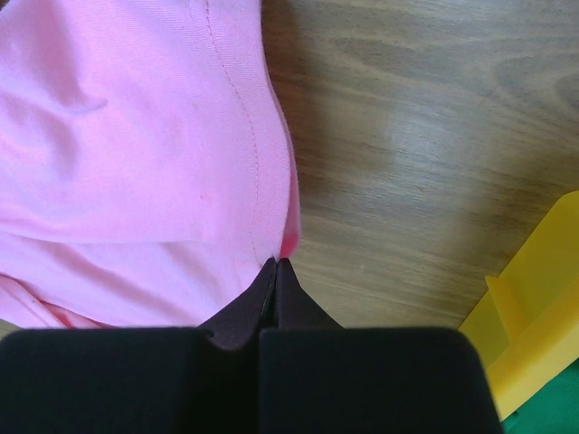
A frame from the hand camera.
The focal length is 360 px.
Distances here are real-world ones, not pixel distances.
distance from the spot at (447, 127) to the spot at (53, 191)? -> 192mm.
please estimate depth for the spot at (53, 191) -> 185mm.
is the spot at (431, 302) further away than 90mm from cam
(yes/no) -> Yes.
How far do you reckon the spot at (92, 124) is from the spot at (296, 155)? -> 95mm.
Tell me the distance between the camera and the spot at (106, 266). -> 223mm.
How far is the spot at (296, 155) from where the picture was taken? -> 159mm.
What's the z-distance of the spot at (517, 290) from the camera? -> 155mm.
